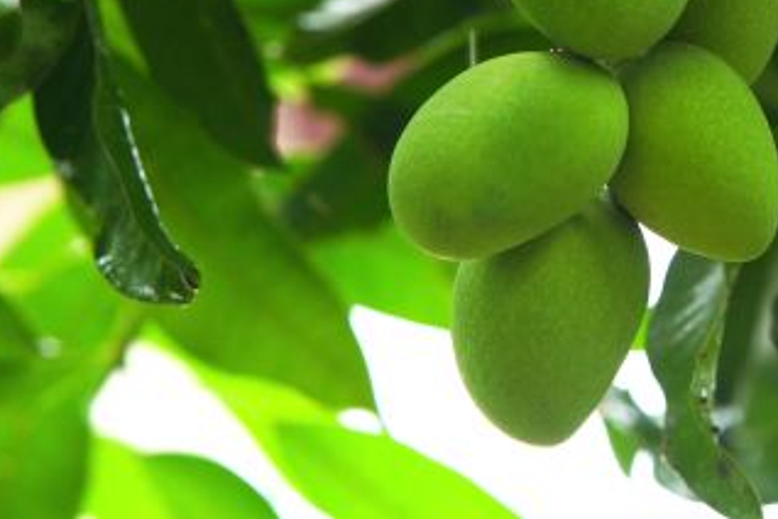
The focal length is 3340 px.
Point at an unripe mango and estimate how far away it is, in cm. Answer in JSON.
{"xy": [551, 324], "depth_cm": 118.6}
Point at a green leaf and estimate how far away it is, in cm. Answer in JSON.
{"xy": [99, 104], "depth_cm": 140.2}
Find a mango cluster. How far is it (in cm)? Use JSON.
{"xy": [610, 28], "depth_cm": 116.8}
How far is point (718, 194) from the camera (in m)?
1.181
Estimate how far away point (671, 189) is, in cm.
118.7
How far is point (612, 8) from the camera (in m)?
1.162
